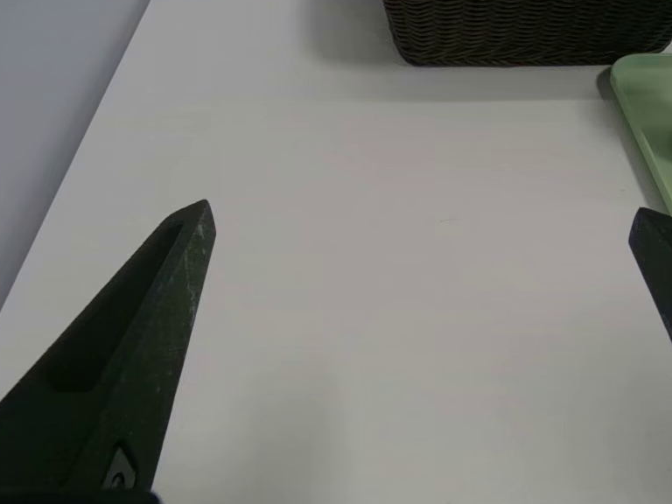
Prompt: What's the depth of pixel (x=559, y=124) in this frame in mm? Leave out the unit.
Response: 431

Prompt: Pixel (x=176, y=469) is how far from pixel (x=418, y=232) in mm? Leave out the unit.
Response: 200

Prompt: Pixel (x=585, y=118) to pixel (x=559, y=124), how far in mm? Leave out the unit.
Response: 24

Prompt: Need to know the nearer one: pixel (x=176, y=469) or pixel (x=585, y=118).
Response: pixel (x=176, y=469)

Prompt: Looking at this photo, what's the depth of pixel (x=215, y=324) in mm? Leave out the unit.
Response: 341

